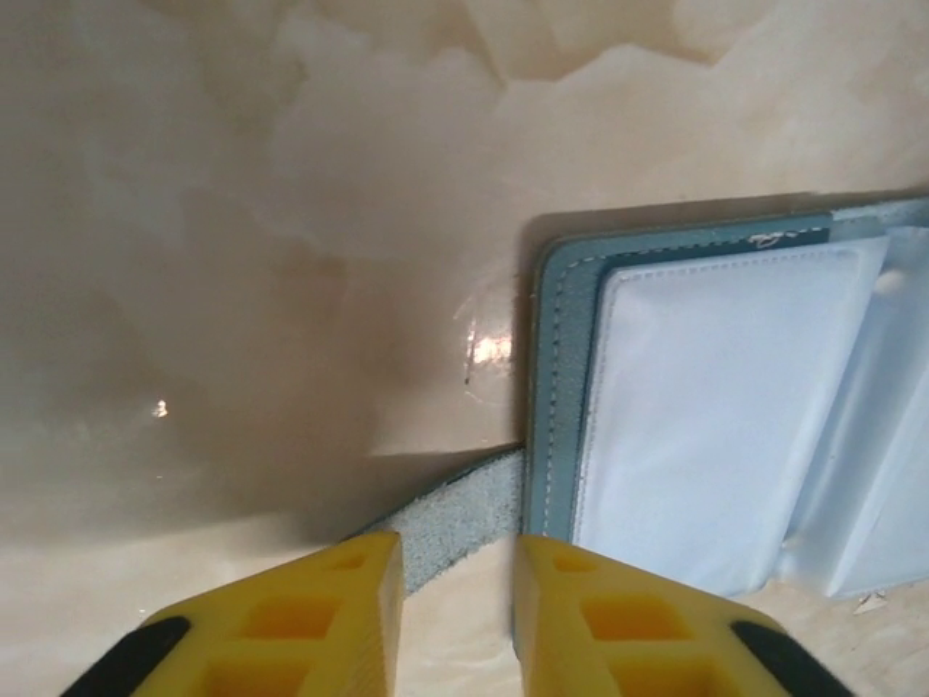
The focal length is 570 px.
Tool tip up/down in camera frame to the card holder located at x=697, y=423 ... up
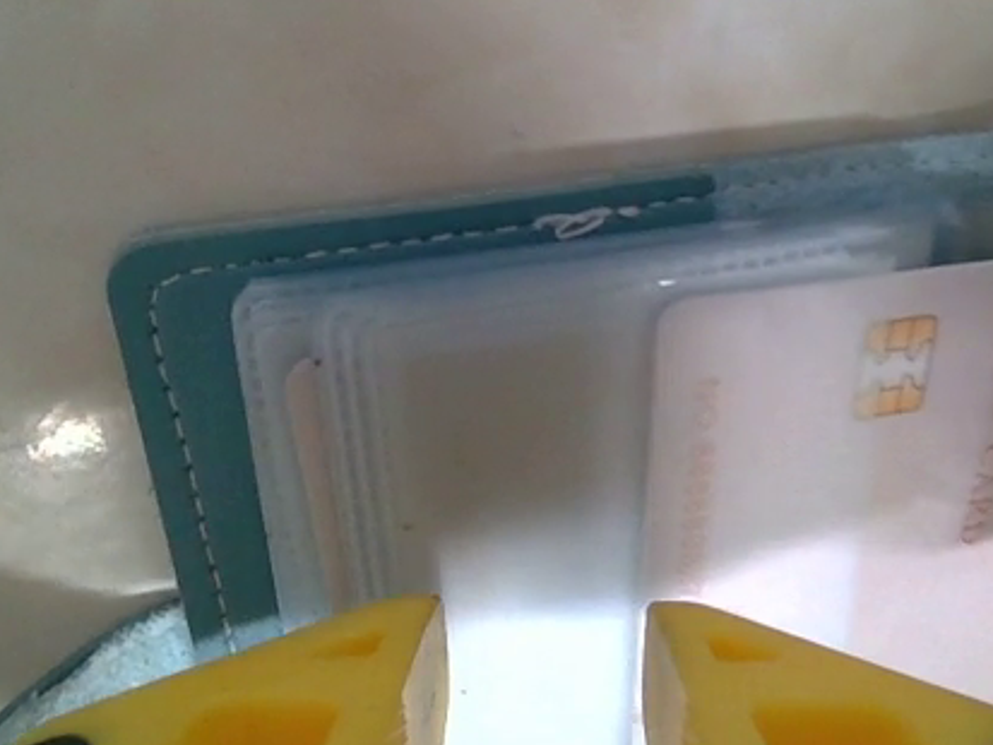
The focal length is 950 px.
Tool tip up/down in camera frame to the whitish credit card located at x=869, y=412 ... up
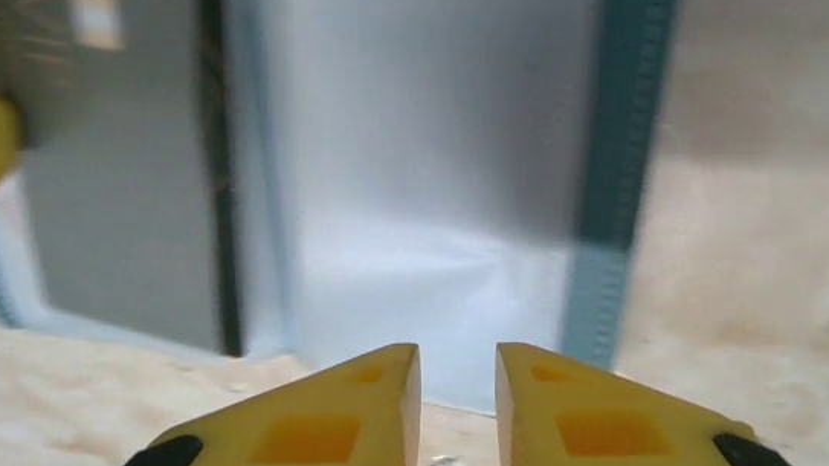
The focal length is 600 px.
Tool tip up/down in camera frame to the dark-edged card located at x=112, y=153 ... up
